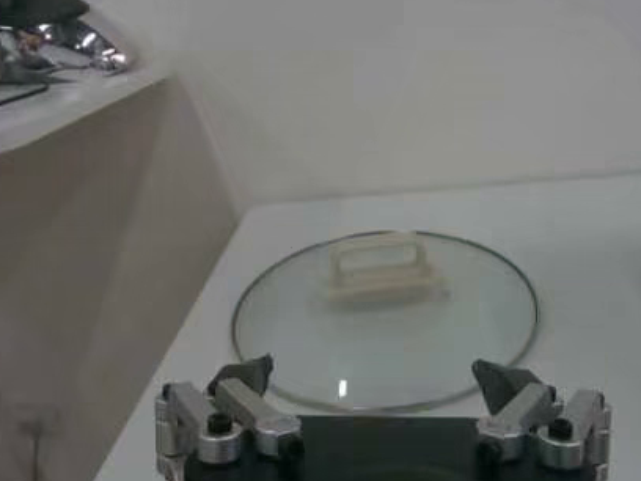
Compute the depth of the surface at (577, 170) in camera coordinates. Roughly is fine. approx. 0.68 meters
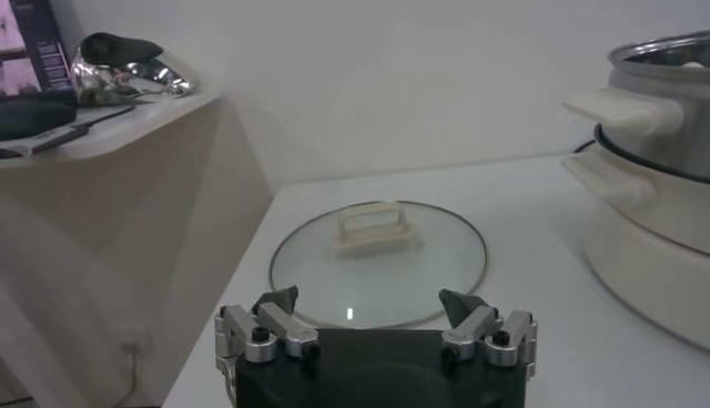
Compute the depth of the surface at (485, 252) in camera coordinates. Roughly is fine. approx. 0.46 meters
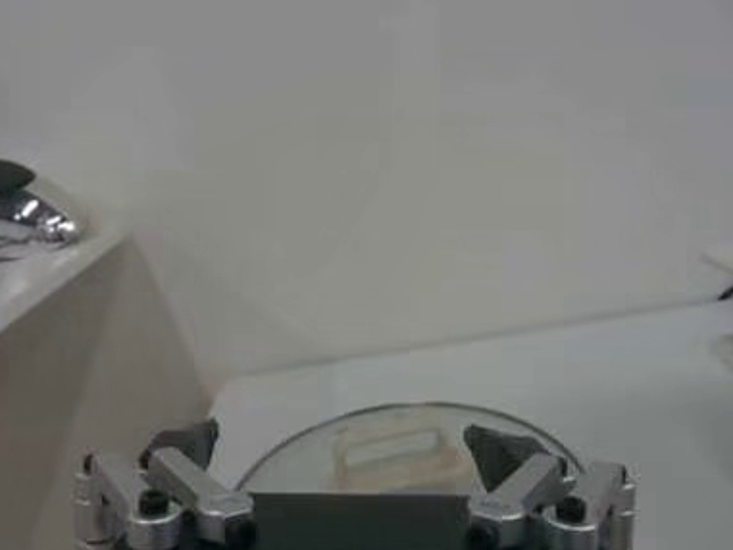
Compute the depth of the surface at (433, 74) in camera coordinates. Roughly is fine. approx. 0.66 meters
